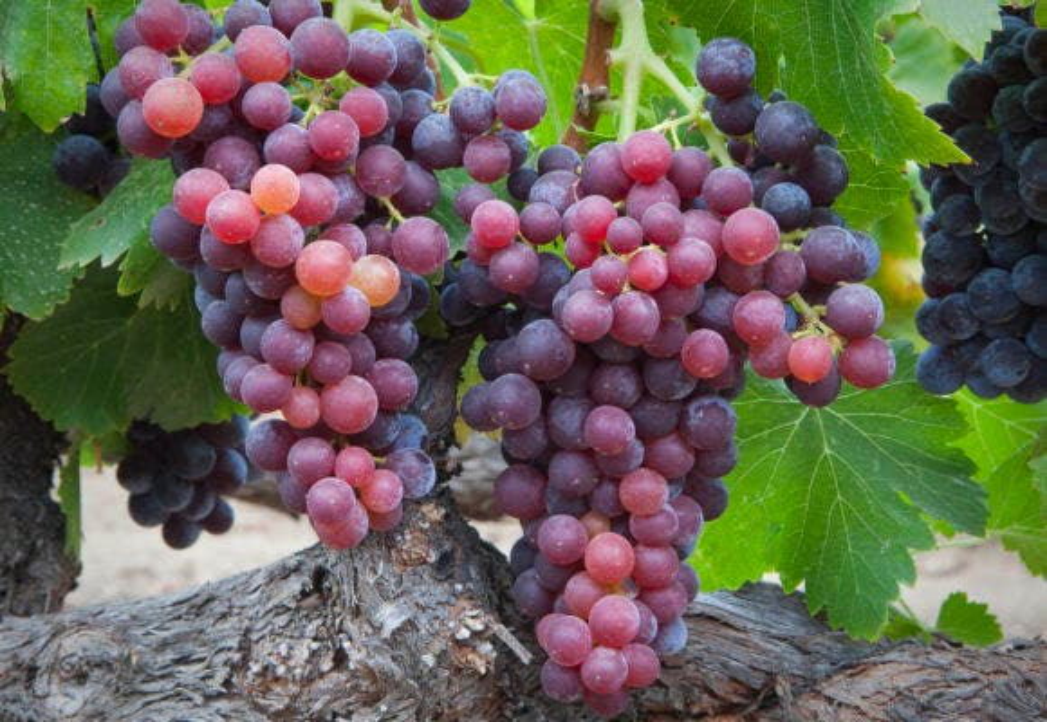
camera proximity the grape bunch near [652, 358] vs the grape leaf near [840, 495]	grape bunch
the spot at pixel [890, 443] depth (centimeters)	74.1
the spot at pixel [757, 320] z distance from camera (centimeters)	57.1
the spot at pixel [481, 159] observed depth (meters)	0.594
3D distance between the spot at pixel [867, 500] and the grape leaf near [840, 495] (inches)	0.4
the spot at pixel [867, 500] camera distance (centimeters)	72.6
